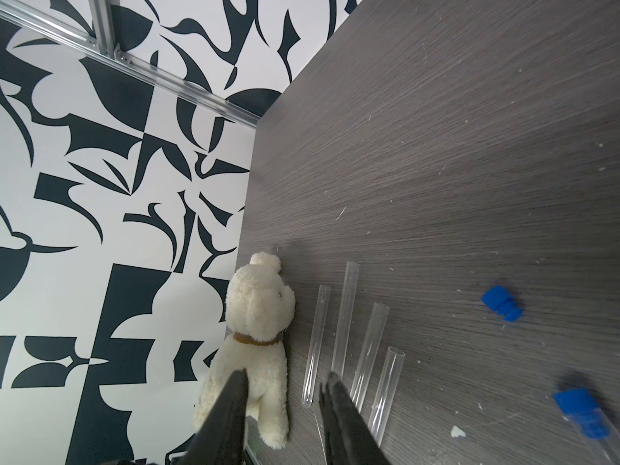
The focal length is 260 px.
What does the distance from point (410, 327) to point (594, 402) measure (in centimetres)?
11.8

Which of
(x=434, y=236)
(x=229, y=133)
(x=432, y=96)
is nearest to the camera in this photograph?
(x=434, y=236)

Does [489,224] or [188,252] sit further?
[188,252]

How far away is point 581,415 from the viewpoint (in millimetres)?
150

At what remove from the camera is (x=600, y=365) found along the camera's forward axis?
0.154m

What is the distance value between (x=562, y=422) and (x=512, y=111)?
20.2cm

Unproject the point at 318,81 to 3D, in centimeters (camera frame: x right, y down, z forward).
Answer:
(1.5, -28.0, 52.6)

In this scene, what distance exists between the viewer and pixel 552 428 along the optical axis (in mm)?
164

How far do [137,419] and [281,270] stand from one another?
515 mm

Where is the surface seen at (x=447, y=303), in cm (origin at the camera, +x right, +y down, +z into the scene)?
(11.6, 5.7, 22.9)

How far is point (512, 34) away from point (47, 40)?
876mm

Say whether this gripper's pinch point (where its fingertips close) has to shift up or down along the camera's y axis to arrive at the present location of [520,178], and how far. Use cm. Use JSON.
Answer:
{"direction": "up", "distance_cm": 8.9}

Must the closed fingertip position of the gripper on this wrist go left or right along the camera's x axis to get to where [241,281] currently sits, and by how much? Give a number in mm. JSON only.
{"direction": "left", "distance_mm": 95}

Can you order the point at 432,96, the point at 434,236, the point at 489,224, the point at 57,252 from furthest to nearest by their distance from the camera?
1. the point at 57,252
2. the point at 432,96
3. the point at 434,236
4. the point at 489,224

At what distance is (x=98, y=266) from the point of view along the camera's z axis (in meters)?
0.578

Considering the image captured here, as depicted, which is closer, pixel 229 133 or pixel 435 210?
pixel 435 210

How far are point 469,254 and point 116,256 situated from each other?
71.0 centimetres

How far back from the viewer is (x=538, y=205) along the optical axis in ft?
0.630

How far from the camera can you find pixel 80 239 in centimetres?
56.3

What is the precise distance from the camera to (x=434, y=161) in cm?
26.8

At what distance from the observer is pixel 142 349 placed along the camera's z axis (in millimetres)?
614

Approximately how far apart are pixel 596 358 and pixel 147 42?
0.849m

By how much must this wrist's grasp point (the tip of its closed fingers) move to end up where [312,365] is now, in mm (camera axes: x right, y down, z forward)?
(8, 121, 265)

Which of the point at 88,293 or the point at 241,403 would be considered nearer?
the point at 241,403

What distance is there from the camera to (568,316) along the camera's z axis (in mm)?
169

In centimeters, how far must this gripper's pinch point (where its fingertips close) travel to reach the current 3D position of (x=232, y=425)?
3.3

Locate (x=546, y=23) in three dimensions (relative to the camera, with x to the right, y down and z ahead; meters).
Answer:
(0.178, -0.147, 0.211)
